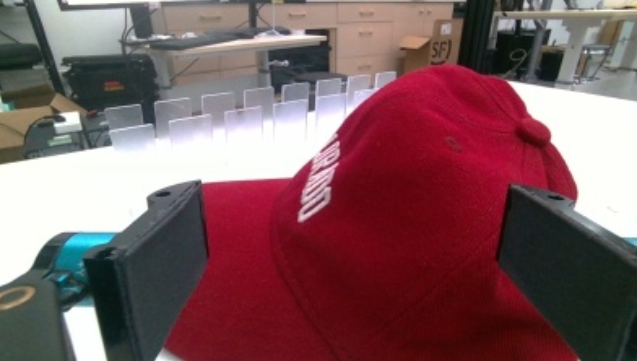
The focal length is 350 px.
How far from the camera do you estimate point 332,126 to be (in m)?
0.309

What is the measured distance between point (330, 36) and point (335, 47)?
102 millimetres

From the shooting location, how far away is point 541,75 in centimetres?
331.5

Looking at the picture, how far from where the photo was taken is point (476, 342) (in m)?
0.116

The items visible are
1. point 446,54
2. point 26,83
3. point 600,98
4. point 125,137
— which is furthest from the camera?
point 446,54

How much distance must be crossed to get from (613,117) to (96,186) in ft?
1.979

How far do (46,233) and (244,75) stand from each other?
1.918m

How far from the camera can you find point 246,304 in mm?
151

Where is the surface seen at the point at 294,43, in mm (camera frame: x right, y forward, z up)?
(-107, 1612, 628)

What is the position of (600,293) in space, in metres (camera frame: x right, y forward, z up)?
(0.052, 0.065, -0.021)

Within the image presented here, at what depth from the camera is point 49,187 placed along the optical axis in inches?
11.90

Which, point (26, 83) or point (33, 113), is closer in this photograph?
point (33, 113)

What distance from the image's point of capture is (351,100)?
12.23 inches

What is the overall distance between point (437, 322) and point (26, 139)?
1.690 m

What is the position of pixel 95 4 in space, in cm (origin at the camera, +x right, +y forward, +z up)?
(-89.7, 140.5, 70.9)

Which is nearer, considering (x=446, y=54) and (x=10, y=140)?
(x=10, y=140)

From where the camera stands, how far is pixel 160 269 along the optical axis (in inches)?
2.86

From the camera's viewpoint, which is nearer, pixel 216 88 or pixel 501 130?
pixel 501 130

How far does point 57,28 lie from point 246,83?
1.595 metres

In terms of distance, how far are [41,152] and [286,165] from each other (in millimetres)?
1338

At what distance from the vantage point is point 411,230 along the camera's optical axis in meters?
0.130

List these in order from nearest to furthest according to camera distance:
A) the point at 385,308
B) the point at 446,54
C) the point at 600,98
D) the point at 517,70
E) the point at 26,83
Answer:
1. the point at 385,308
2. the point at 600,98
3. the point at 26,83
4. the point at 446,54
5. the point at 517,70

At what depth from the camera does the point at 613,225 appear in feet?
0.783
